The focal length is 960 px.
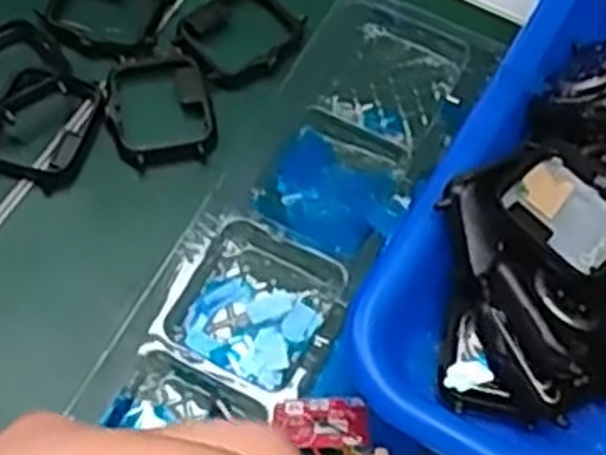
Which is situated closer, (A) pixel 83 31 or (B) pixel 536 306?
(B) pixel 536 306

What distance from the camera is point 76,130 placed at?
344mm

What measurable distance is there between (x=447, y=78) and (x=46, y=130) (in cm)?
15.2

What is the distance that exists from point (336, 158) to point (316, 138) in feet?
0.04

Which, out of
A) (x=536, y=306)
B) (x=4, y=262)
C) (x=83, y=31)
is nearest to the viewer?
(x=536, y=306)

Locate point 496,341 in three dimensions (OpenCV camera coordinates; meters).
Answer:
(0.057, 0.034, 0.286)

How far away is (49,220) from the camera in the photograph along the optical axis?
33.3 centimetres

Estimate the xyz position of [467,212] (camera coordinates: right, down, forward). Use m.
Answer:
(0.051, -0.005, 0.297)

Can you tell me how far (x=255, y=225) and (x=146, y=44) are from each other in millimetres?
89

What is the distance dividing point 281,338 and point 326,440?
0.04 meters

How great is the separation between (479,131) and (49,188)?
5.90 inches

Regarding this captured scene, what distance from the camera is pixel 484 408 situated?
290mm

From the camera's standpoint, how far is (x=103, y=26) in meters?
0.37

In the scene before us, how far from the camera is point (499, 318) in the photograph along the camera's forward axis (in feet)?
0.94

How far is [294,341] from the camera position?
0.32m

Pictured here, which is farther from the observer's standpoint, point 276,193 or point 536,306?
point 276,193

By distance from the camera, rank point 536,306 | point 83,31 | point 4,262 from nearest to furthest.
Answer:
point 536,306 < point 4,262 < point 83,31

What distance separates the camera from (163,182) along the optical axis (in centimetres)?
34.1

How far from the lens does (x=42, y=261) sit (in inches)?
12.86

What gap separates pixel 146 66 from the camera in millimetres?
359

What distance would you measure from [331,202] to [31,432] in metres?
0.17

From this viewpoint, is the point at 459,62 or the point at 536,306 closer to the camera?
the point at 536,306

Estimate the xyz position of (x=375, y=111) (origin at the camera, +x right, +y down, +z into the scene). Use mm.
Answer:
(27, -43, 360)
